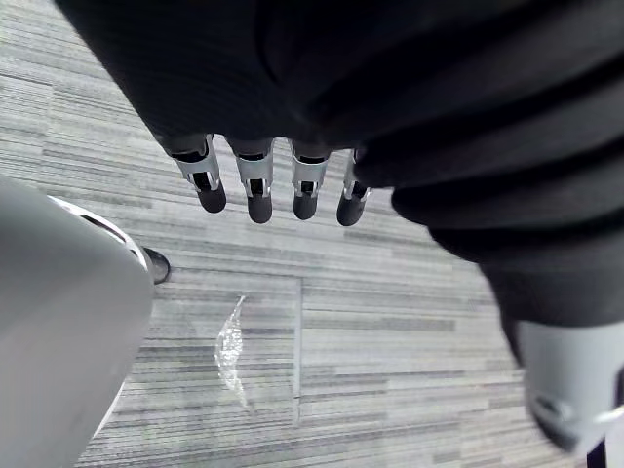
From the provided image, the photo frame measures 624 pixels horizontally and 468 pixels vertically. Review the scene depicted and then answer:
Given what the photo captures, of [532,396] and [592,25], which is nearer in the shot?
[592,25]

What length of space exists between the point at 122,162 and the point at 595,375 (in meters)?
0.631

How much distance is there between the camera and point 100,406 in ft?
0.551

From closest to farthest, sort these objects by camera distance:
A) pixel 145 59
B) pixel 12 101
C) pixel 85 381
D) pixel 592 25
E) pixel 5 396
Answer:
1. pixel 592 25
2. pixel 145 59
3. pixel 5 396
4. pixel 85 381
5. pixel 12 101

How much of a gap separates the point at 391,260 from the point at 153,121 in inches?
25.07

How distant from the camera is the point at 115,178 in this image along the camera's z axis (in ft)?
1.667

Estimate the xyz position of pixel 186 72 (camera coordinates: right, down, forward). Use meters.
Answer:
(-0.031, -0.040, 0.070)

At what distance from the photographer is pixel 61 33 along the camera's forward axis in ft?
1.639

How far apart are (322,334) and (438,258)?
0.348m

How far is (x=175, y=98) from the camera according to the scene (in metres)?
0.079

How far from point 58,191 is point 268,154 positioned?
0.517 metres

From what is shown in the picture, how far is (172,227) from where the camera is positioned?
53.1 centimetres

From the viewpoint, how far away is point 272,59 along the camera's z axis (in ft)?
0.205

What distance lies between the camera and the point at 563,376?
0.118 metres

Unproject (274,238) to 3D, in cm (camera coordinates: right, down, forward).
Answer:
(-9.3, -1.0, 59.1)

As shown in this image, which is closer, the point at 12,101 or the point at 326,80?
the point at 326,80

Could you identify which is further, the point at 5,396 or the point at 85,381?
the point at 85,381

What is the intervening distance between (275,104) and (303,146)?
0.217 feet

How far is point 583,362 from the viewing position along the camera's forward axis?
0.359ft

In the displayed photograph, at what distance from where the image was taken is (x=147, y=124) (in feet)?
0.321

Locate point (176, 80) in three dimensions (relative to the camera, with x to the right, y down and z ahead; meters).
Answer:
(-0.035, -0.040, 0.072)

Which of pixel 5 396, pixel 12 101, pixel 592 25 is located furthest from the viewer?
pixel 12 101

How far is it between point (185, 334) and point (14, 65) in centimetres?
52.8
